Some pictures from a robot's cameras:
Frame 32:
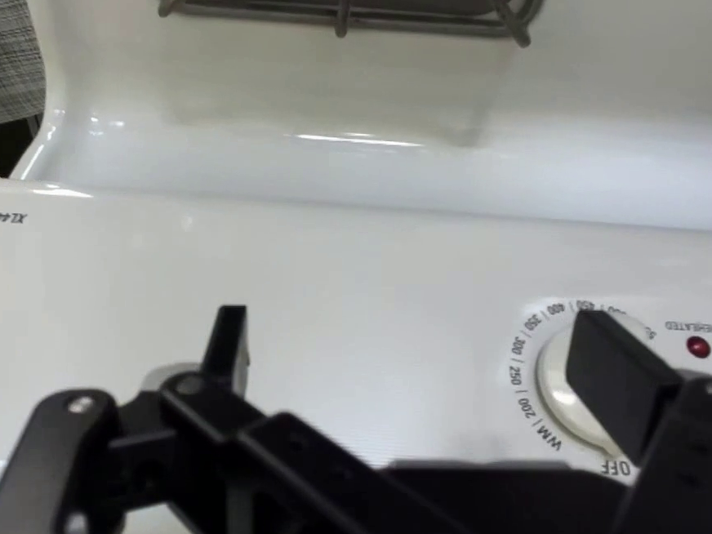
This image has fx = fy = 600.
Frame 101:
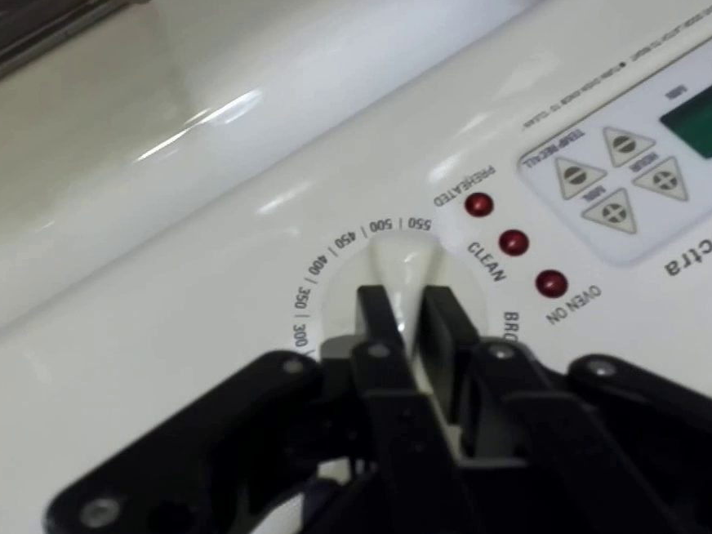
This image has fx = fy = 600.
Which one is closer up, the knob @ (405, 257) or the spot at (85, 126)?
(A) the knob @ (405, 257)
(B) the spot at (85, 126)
(A)
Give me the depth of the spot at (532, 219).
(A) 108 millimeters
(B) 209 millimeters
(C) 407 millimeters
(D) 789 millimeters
(B)
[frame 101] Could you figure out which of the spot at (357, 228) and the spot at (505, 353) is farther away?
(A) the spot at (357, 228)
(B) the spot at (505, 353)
(A)
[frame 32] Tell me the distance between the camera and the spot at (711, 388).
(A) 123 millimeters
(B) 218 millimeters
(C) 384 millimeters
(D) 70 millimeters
(A)
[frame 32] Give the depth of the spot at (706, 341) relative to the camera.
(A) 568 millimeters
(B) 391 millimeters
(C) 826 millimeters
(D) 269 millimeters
(D)
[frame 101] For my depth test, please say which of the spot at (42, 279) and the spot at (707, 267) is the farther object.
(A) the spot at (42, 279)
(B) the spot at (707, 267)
(A)
